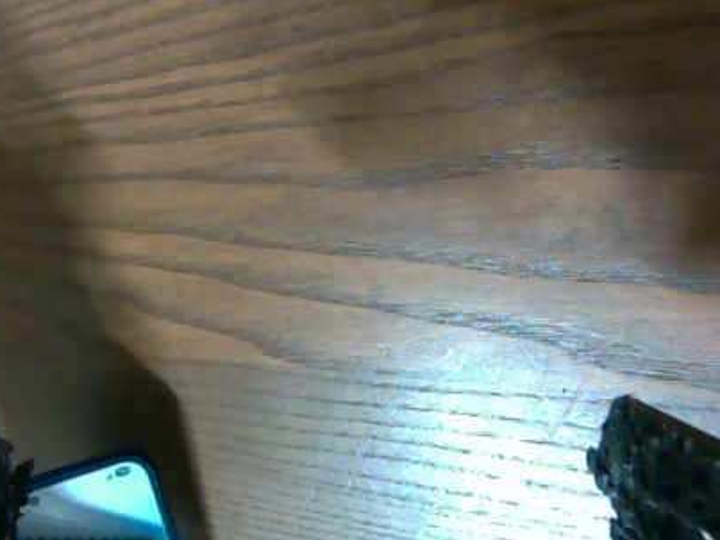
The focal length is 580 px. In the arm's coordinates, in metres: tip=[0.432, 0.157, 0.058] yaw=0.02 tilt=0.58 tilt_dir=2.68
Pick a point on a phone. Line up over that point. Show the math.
Phone: at (95, 524)
Spot straight below the gripper: (413, 358)
Offset right in the image ~ -0.096 m
Offset up in the image ~ -0.067 m
Image right, in the arm's axes = (cos(yaw), sin(yaw)) = (cos(0.02), sin(0.02)) = (1.000, 0.020)
Image up, in the arm's axes = (-sin(yaw), cos(yaw)) = (-0.020, 1.000)
Move = offset right * image right + offset up * image up = -0.096 * (1.000, 0.020) + (-0.067) * (-0.020, 1.000) = (-0.095, -0.069) m
Goal = tip + move = (0.432, 0.157) + (-0.095, -0.069) = (0.337, 0.088) m
Length of the move = sqrt((-0.095)**2 + (-0.069)**2) = 0.117 m
Lined up before the move (within 0.02 m)? 0.117 >= 0.02, so no
